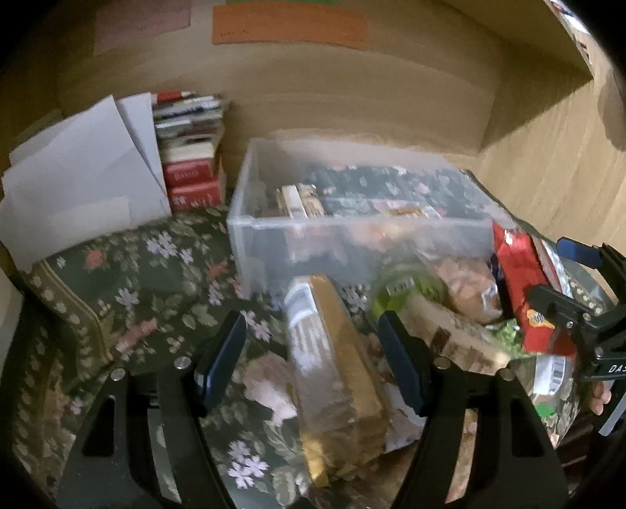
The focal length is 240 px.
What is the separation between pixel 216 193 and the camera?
9.58 inches

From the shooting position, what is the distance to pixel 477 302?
13.9 cm

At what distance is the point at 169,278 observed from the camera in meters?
0.178

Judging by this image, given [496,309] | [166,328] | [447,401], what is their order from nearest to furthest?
1. [447,401]
2. [496,309]
3. [166,328]

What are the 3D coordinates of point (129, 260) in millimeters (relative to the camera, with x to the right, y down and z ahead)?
(-161, 7, 167)

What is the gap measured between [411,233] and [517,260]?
0.097 meters

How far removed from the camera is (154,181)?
0.638 ft

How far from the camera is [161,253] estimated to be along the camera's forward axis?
0.585 feet

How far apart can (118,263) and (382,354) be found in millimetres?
229

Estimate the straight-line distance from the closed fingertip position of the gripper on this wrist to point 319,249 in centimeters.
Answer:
4.8

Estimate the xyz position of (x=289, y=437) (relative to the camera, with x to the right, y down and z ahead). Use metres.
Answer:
(-0.014, 0.105, 0.107)

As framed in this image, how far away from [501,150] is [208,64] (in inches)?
20.87

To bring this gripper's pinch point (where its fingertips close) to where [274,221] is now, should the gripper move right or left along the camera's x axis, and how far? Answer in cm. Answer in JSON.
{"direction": "left", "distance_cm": 2.3}

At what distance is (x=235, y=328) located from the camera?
0.315 feet

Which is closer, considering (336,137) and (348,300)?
(348,300)

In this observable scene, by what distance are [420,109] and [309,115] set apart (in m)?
0.191

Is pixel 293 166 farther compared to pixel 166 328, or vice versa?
pixel 293 166

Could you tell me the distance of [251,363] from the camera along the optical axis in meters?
0.145

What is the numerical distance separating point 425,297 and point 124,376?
0.544ft

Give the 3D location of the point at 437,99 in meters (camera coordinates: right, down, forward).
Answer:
(0.213, -0.266, 0.314)

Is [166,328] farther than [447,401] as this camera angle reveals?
Yes

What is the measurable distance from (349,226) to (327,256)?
0.029 meters

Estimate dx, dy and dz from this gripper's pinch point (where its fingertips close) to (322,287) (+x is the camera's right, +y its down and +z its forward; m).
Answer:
(0.006, -0.014, 0.021)

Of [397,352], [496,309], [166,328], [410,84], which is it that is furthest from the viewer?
[410,84]

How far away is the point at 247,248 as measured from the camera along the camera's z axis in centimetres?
14.6

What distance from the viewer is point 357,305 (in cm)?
19.0

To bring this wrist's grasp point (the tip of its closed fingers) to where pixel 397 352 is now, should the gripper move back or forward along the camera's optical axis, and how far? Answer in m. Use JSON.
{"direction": "back", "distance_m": 0.047}
